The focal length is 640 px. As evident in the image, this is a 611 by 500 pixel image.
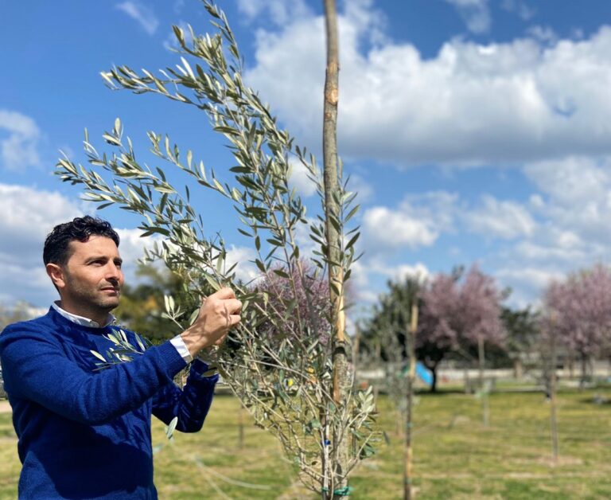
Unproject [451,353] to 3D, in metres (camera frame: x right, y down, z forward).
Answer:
(10.71, 7.62, 46.91)

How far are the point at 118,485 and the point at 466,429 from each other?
22822mm

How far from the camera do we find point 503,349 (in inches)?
1977

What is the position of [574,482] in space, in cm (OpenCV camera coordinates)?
(547, 474, 1302)

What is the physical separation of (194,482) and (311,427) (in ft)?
38.6

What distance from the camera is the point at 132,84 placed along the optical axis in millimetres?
2584

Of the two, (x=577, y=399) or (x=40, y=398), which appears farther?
(x=577, y=399)

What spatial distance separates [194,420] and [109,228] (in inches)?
38.6

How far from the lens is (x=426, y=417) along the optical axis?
2786 centimetres

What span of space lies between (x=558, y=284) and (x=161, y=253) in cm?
5327

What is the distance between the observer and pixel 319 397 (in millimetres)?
2525

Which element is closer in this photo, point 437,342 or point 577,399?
point 577,399

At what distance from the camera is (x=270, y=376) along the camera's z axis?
272 centimetres

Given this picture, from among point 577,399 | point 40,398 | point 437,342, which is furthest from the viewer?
point 437,342

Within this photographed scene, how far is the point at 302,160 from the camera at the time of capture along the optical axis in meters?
2.53

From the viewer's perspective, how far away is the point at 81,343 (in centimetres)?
274

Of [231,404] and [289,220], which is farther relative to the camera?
[231,404]

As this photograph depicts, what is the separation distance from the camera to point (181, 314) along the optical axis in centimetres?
267

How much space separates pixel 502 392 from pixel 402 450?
28.9m

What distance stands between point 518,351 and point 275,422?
190ft

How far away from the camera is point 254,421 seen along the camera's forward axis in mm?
2752

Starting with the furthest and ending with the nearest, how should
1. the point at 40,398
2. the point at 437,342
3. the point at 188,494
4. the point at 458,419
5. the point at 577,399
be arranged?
the point at 437,342, the point at 577,399, the point at 458,419, the point at 188,494, the point at 40,398

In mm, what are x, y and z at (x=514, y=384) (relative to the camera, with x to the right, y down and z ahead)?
(19129, 12352, 58562)
